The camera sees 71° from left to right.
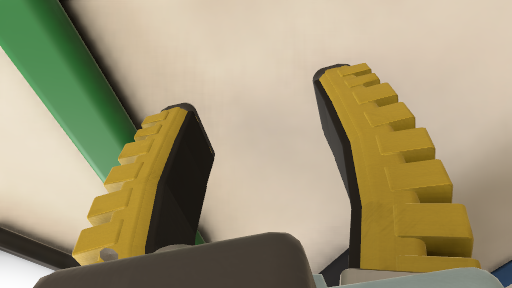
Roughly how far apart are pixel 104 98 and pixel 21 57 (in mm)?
38

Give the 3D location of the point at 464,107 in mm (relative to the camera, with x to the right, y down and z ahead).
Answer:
(112, -20, 194)

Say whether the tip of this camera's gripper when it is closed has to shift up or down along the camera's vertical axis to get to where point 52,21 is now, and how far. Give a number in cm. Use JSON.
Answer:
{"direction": "up", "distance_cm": 4.4}

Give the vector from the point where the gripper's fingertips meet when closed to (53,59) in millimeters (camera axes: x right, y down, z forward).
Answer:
(-92, -29, 17)

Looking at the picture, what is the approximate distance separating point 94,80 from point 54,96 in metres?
0.021

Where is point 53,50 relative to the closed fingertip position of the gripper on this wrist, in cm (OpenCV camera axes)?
(-9.0, -3.3, 1.5)

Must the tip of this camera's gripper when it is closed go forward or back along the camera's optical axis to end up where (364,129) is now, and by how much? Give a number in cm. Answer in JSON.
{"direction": "back", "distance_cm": 4.5}

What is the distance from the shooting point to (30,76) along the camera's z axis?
0.541 feet

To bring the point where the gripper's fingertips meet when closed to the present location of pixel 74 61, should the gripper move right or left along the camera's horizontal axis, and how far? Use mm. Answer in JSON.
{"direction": "left", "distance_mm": 84}

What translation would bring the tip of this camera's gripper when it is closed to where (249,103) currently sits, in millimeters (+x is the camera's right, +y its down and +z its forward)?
(-5, -13, 51)

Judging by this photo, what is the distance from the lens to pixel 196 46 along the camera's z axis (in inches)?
6.87

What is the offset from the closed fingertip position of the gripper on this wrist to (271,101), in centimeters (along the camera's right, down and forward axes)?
(0.7, -1.4, 5.0)

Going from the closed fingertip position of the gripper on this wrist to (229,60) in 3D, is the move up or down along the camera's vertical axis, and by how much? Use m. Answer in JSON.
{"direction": "up", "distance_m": 0.033}

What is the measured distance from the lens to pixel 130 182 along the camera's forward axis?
107mm

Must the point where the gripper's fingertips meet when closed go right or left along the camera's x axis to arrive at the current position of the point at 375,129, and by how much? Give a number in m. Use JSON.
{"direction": "right", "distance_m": 0.030}

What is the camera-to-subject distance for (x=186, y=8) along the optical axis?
0.538 feet

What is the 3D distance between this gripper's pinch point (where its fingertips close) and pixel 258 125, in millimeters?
59

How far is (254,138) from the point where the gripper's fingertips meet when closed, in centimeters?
6.4

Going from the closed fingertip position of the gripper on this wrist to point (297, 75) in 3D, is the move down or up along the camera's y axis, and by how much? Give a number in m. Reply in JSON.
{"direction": "up", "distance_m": 0.027}

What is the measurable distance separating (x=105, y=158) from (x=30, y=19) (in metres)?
0.075
